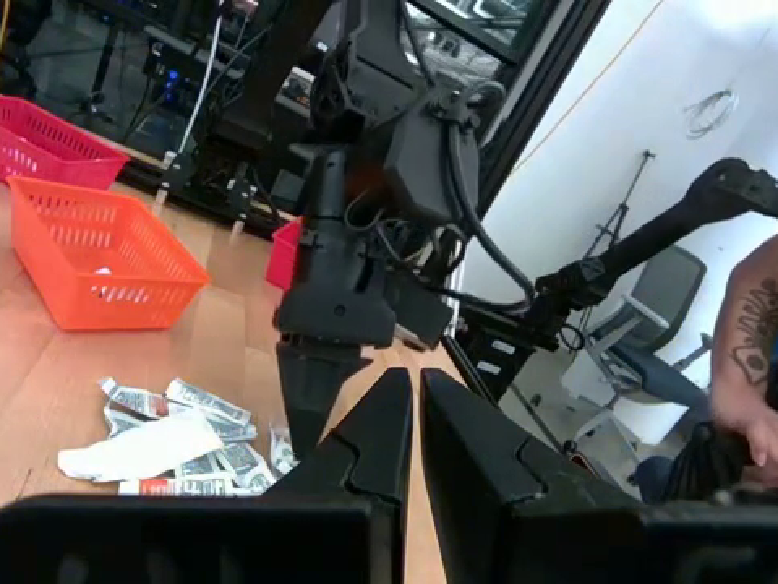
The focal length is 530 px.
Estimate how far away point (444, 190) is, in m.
0.305
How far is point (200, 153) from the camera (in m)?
0.696
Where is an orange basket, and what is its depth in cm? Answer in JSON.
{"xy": [119, 278], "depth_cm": 37.4}
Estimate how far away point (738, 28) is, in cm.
233.6
